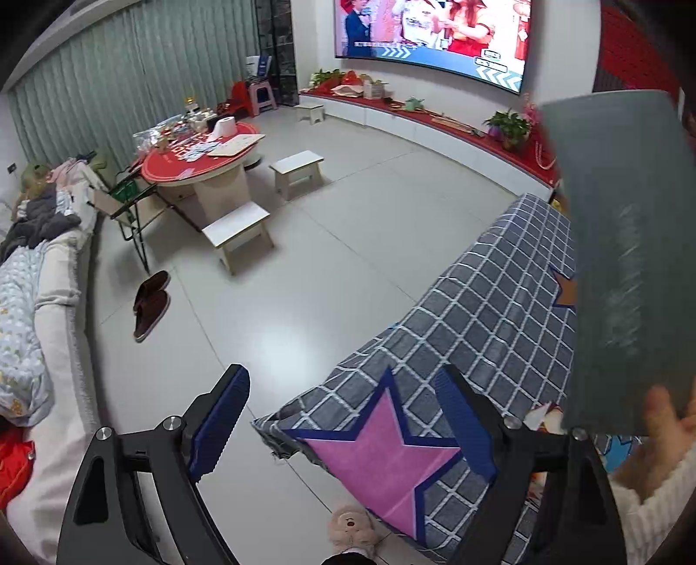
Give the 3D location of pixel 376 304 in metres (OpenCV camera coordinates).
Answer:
(0.134, 0.030, 1.031)

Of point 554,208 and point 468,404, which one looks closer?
point 468,404

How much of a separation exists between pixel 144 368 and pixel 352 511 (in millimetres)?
956

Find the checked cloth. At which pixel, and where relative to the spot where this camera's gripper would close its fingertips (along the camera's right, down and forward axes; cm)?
(491, 304), offset (23.1, -2.3, 23.7)

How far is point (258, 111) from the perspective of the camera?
2733 millimetres

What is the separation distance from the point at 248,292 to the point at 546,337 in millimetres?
1036

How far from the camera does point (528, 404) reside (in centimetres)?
27.8

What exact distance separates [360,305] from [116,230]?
1.92 meters

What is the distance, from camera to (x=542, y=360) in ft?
1.03

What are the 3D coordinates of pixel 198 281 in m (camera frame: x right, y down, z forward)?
(-0.669, -0.072, 1.122)

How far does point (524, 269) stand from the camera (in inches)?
16.13

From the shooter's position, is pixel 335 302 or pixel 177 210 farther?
pixel 177 210

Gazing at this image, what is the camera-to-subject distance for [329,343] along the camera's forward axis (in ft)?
3.08

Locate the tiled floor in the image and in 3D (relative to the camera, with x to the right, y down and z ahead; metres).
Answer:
[305, 269], at (-0.156, -0.120, 1.140)

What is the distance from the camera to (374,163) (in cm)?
171.2

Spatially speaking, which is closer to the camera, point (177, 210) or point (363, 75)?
point (177, 210)

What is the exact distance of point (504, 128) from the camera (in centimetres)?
120.8

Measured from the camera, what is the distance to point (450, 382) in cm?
9.6

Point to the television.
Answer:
[435, 30]

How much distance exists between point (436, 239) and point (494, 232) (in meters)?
0.81

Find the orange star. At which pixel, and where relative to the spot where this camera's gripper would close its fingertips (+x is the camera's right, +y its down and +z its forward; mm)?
[565,291], offset (432, -46, 253)
